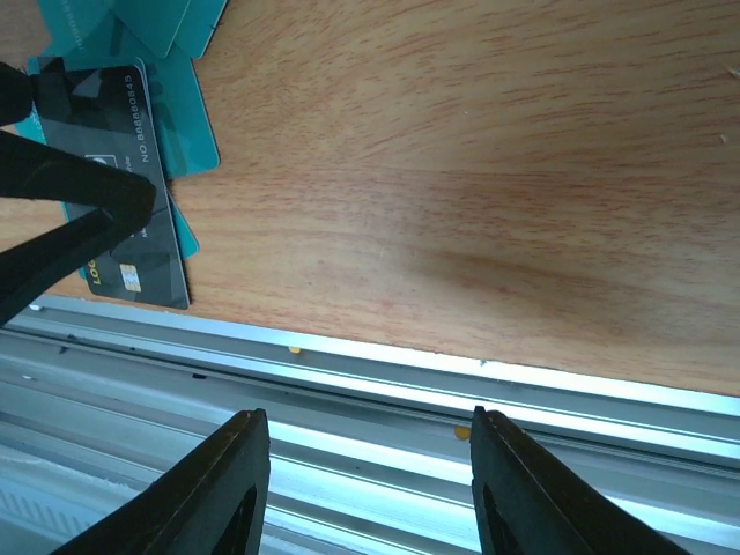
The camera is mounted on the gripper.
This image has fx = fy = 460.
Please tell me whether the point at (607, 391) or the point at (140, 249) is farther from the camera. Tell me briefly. The point at (140, 249) lies farther out.
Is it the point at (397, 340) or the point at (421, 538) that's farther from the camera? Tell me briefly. The more distant is the point at (421, 538).
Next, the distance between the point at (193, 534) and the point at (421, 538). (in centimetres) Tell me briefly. Looks like 13.3 cm.
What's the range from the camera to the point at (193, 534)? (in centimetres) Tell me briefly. Looks like 6.2 cm.
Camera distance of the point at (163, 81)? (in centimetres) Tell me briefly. 14.2 cm from the camera.
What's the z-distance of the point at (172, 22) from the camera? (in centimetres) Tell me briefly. Roughly 13.3 cm from the viewpoint.
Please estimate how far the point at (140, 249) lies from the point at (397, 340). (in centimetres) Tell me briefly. I'd say 10.2 cm.
